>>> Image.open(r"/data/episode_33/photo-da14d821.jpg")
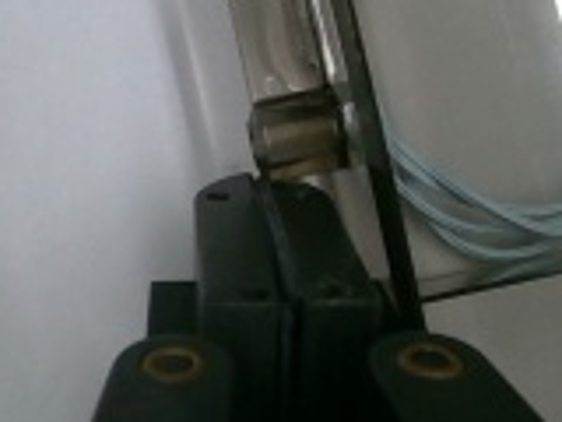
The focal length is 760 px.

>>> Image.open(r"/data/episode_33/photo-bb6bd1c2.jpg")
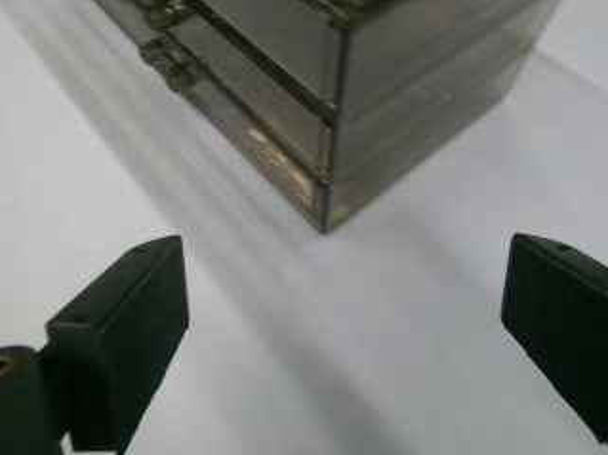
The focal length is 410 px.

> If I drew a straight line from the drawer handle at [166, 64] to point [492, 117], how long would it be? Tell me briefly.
The distance is about 0.171 m.
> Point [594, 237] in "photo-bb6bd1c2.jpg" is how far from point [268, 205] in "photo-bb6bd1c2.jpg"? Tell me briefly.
About 0.151 m, straight-line.
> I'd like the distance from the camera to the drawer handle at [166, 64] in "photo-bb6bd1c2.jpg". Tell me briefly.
About 0.205 m from the camera.
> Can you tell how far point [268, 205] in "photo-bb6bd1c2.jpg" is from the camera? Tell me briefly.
0.193 m.
